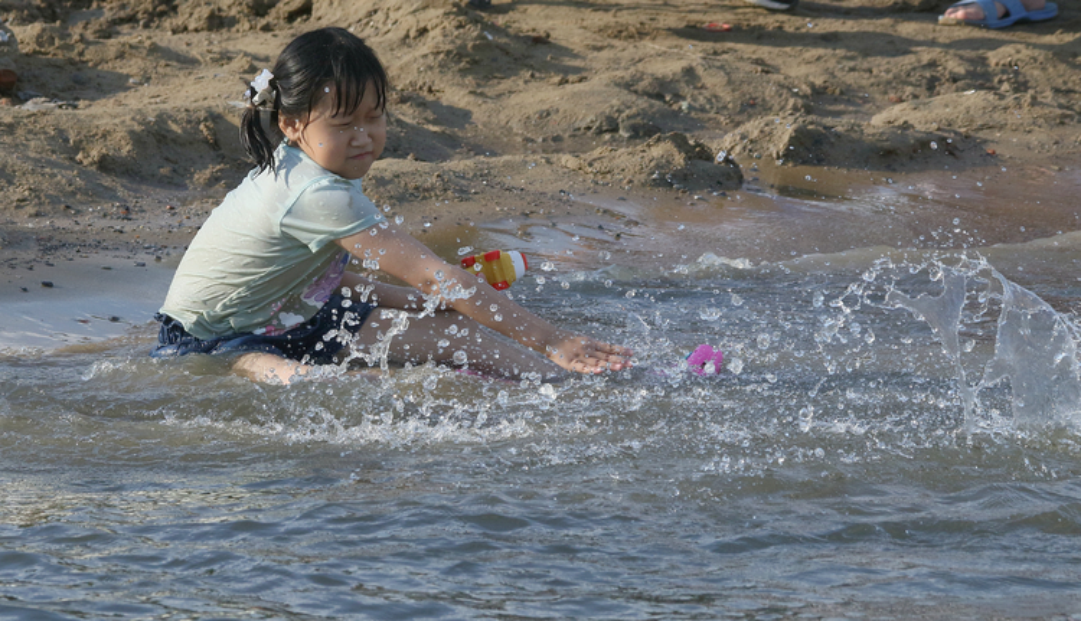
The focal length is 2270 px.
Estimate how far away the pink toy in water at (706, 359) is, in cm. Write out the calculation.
Opposite edges: (686, 359), (722, 359)
Real span: about 12.5 cm
Apparent span = 722 - 686 = 36 px
Depth = focal length * real span / apparent span = 2270 * 12.5 / 36 = 788.2 cm
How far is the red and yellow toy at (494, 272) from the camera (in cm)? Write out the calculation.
Opposite edges: (461, 267), (523, 253)
Real span: about 23.5 cm
Apparent span = sqrt((523 - 461)^2 + (267 - 253)^2) = 64 px
Depth = focal length * real span / apparent span = 2270 * 23.5 / 64 = 833.5 cm
